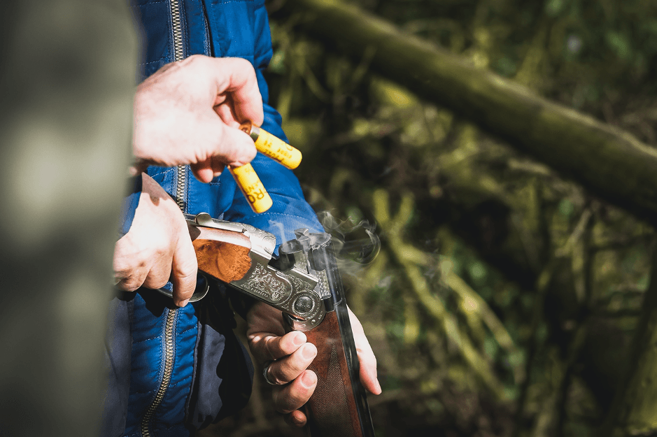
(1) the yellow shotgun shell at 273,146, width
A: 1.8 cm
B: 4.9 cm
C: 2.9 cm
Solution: A
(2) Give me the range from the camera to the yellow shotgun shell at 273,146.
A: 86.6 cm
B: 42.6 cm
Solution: B
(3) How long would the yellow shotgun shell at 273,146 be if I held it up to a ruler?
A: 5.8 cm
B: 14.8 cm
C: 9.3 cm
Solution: A
